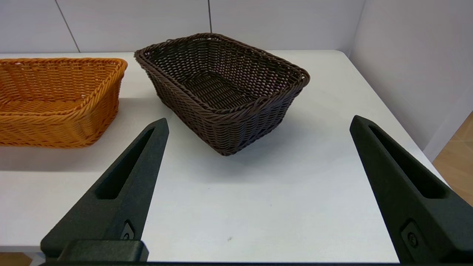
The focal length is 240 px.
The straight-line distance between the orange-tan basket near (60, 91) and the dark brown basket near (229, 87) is 35.0 centimeters.
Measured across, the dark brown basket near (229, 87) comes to 19.6 centimeters.
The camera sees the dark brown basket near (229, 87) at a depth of 52.4 centimeters.
